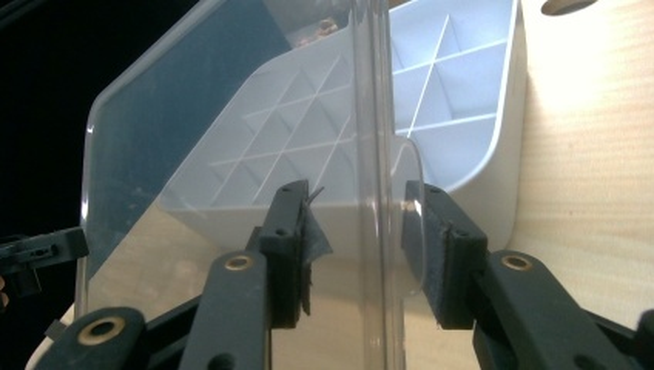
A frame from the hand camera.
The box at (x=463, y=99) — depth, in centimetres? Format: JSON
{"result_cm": 28.4}

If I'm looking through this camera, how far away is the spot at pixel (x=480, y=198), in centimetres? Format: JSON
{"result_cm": 15.3}

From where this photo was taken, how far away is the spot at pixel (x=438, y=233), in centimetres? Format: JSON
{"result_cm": 7.9}

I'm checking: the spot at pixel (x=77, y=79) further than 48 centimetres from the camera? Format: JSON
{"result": true}

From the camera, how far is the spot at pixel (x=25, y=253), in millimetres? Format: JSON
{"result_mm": 262}

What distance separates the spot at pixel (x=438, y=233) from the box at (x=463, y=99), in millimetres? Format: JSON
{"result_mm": 239}

